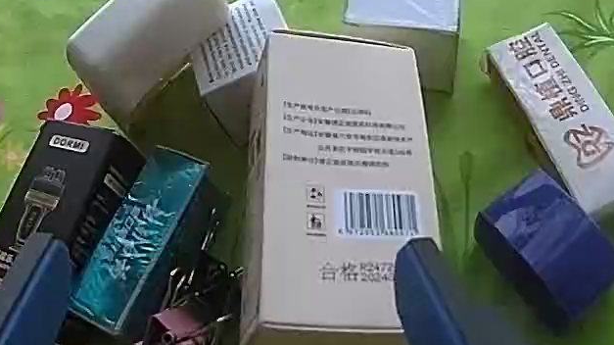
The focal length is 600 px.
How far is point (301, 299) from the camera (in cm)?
14.2
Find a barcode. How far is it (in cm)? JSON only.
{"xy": [368, 216], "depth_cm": 15.7}
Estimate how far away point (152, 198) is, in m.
0.21
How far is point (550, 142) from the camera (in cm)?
19.1
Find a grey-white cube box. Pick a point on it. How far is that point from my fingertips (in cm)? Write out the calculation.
Where the fingertips would meet: at (239, 249), depth ≈ 12.9 cm
Grey-white cube box: at (406, 3), depth ≈ 21.6 cm
Forward = object depth − fingertip depth = 21.6 − 12.9 = 8.7 cm
Right of the fingertips ≈ 6.3 cm
Down from the fingertips ≈ -6.6 cm
Straight-line distance = √(forward² + right² + down²) = √(8.7² + 6.3² + (-6.6)²) = 12.6 cm
